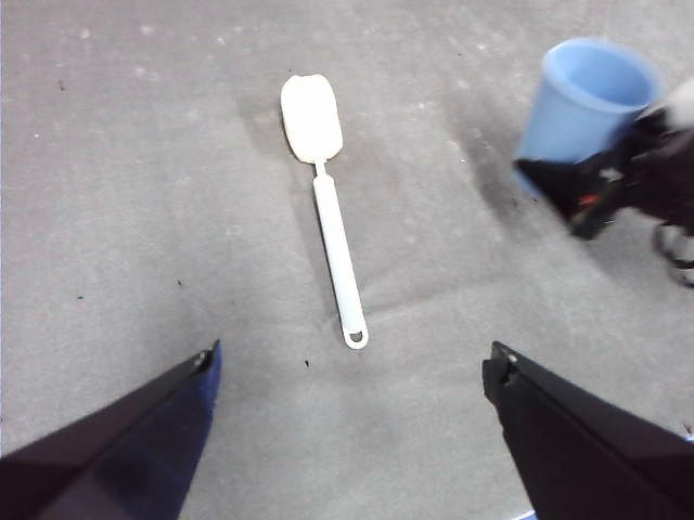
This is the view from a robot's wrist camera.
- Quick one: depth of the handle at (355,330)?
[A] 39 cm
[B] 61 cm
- [A] 39 cm
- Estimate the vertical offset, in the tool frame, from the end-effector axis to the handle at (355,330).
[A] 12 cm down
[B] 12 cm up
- [A] 12 cm down
